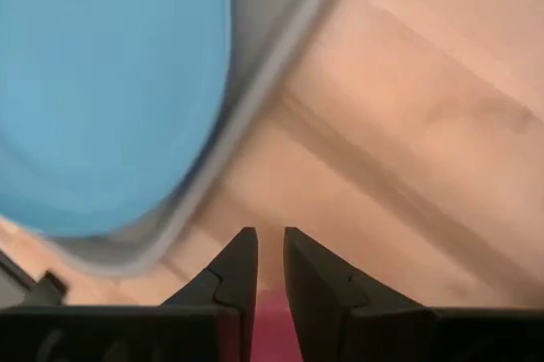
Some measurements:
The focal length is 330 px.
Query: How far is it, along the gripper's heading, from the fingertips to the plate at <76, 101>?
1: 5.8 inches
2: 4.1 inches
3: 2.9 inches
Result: 1
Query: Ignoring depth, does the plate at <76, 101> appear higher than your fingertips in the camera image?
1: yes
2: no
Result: 1
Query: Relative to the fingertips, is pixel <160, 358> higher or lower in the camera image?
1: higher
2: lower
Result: 2
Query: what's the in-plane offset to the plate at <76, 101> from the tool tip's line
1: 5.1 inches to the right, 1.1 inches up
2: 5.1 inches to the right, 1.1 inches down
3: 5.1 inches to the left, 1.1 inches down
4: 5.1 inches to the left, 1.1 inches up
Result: 4
